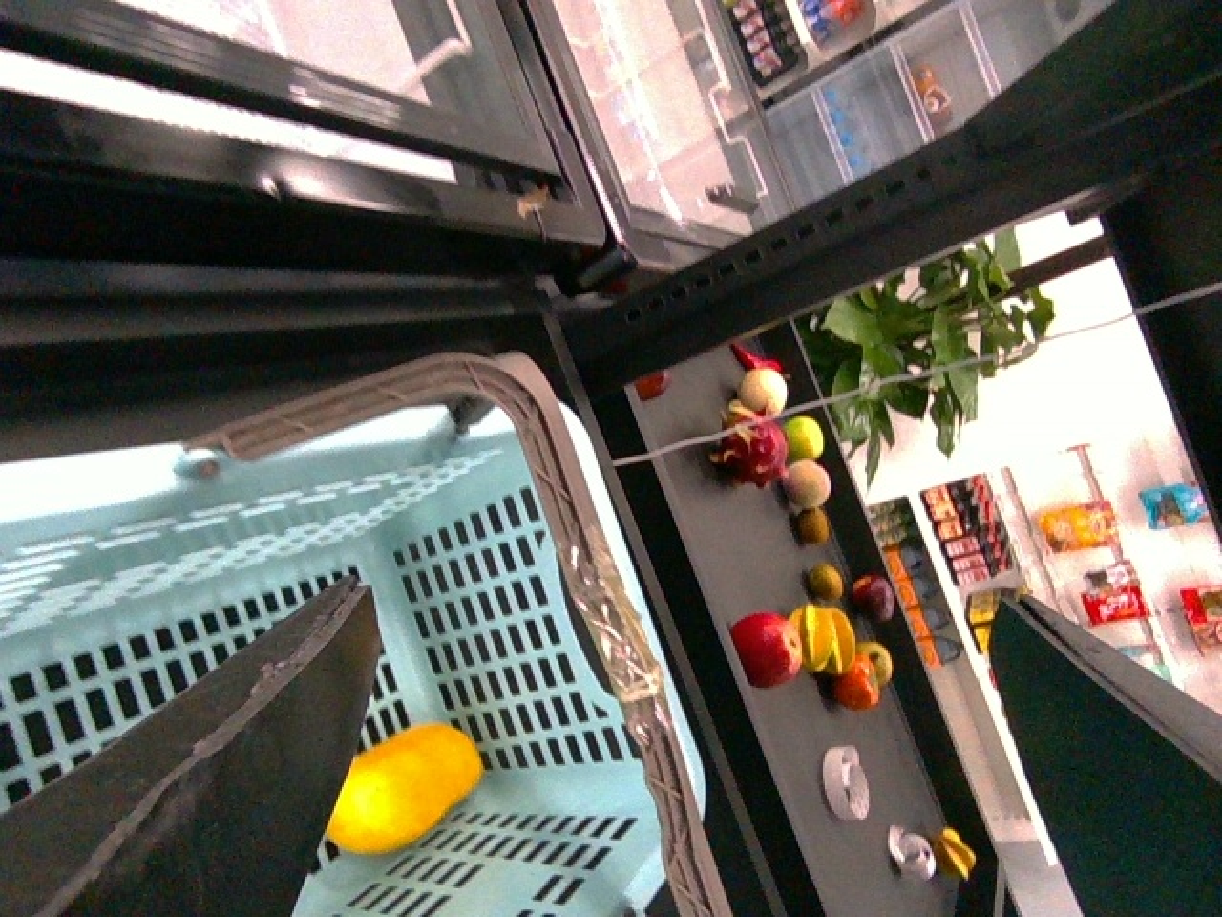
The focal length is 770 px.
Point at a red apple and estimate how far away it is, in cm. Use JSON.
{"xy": [766, 635], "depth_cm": 97.6}
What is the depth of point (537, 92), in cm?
70.7
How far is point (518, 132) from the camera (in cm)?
65.8
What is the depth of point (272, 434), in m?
0.269
